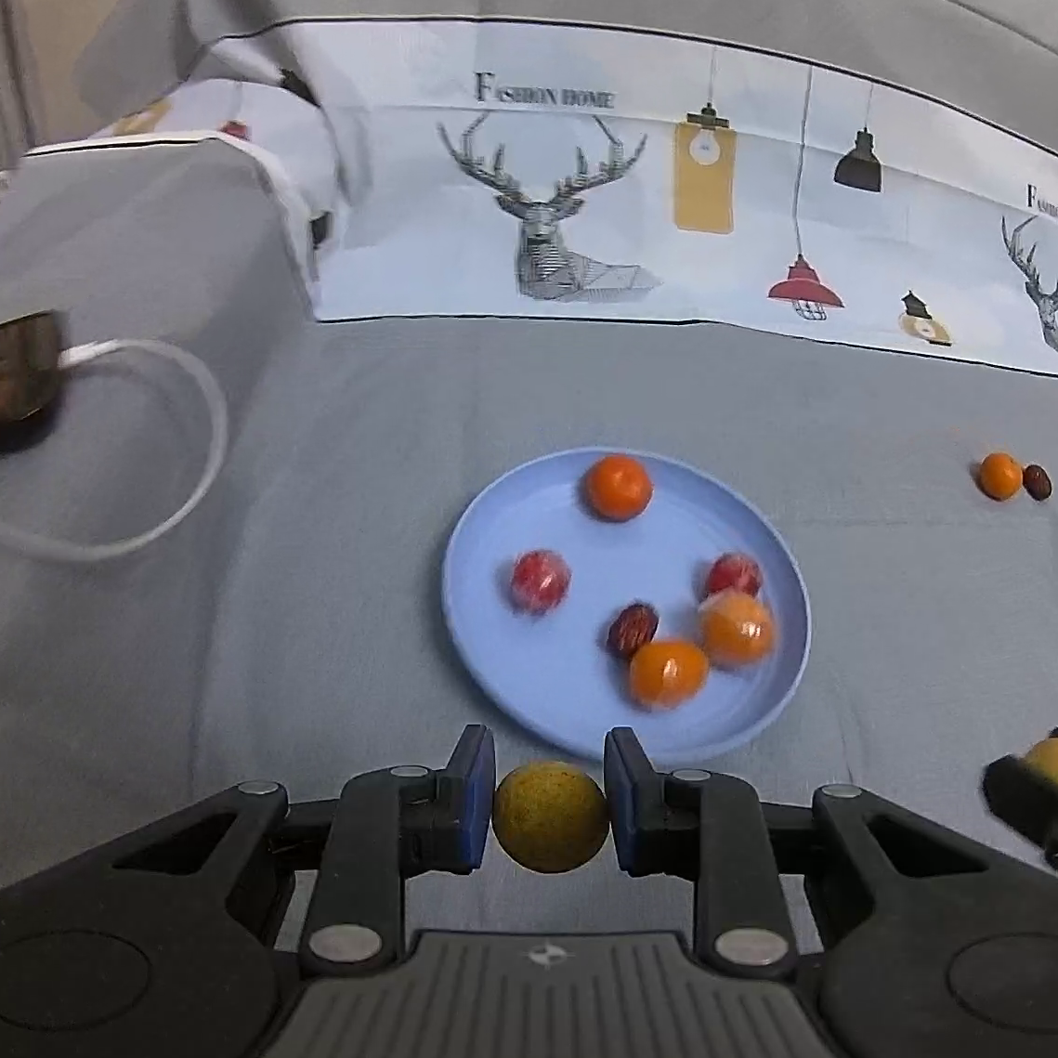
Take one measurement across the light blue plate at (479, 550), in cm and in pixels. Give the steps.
True span ≈ 19.6 cm
Edge pixels: (441, 597), (812, 615)
Span in the image = √((812 - 441)² + (615 - 597)²) = 371 px
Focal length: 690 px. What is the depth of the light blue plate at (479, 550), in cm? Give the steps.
Depth = focal length × true span / span in the image = 690 × 19.6 / 371 = 36.5 cm
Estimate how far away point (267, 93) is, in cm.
42.8
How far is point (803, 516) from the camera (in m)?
0.43
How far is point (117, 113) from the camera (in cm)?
46.9
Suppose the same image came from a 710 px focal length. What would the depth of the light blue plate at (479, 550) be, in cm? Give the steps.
Depth = focal length × true span / span in the image = 710 × 19.6 / 371 = 37.5 cm
